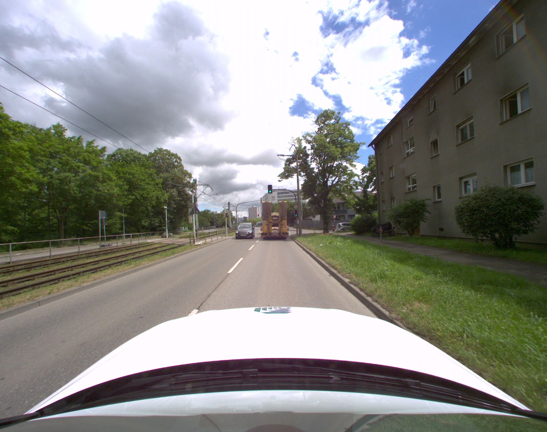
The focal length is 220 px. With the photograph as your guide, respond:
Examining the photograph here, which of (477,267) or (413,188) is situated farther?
(413,188)

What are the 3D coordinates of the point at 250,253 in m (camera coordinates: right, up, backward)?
(-1.16, -1.90, -11.33)

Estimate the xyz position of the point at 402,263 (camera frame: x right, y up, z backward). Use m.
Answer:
(3.74, -1.38, -6.58)

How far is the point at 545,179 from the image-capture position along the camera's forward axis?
8085mm

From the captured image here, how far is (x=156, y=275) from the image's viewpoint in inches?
268

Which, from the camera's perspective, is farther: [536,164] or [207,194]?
[207,194]

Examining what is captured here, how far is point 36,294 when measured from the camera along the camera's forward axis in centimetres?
483

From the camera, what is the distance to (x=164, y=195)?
3902 cm

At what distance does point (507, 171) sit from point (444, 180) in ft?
12.3

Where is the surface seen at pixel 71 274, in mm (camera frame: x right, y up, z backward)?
(-6714, -1917, -7270)

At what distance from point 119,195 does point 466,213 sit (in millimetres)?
36209

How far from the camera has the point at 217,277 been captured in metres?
6.52

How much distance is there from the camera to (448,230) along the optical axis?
13.1 m

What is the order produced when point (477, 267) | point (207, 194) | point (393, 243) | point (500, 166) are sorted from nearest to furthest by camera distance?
1. point (477, 267)
2. point (500, 166)
3. point (393, 243)
4. point (207, 194)

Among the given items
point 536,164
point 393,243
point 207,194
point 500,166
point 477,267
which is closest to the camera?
point 477,267

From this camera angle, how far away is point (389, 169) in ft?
68.3

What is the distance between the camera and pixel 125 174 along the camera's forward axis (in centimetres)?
3281

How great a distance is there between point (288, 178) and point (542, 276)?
1867 centimetres

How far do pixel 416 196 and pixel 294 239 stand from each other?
9.61 m

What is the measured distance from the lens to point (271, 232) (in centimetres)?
2024

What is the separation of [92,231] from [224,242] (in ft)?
66.5

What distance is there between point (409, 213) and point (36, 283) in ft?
57.4

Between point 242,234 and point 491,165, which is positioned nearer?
point 491,165
